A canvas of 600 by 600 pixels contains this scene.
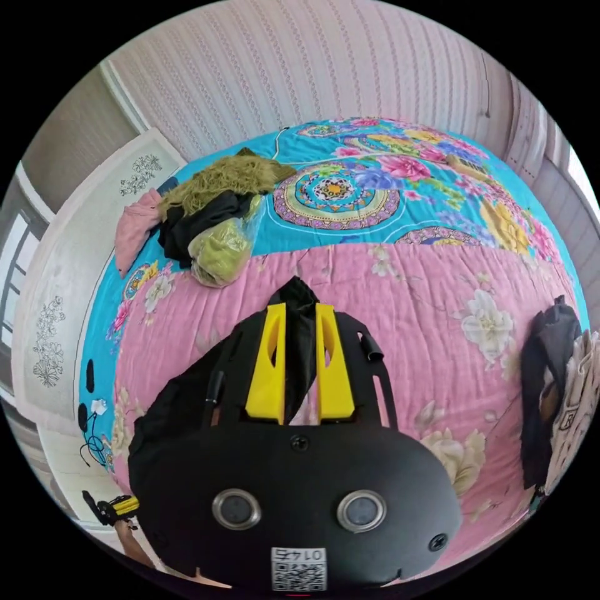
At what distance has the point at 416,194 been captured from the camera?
0.347m

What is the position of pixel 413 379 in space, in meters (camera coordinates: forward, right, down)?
(0.210, 0.169, 0.107)

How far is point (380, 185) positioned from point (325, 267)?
316 millimetres

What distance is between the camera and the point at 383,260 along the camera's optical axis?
295mm

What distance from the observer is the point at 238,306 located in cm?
33.3

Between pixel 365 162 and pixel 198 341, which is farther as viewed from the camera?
pixel 365 162

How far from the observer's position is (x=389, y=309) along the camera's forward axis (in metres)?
0.259

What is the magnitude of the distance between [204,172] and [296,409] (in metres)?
0.557

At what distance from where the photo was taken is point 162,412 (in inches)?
10.05

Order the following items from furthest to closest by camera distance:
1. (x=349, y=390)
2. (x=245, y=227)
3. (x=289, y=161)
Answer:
(x=289, y=161)
(x=245, y=227)
(x=349, y=390)

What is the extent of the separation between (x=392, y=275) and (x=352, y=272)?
7.3 centimetres

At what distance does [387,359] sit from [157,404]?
0.448 m

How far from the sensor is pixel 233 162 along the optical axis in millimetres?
346

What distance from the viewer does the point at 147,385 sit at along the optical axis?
0.308m

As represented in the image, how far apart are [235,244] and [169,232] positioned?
28.9cm

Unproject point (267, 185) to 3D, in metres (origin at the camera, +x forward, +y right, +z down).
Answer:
(0.409, -0.083, -0.329)

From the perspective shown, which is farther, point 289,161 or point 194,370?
point 289,161

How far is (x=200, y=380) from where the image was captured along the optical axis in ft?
0.881

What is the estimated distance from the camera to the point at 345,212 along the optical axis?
0.364 metres

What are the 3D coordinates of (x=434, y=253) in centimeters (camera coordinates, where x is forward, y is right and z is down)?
(27.8, 27.2, -10.5)

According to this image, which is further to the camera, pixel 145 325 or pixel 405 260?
pixel 145 325

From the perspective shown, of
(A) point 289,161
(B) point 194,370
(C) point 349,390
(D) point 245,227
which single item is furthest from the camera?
(A) point 289,161

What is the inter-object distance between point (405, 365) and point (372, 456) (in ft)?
0.755
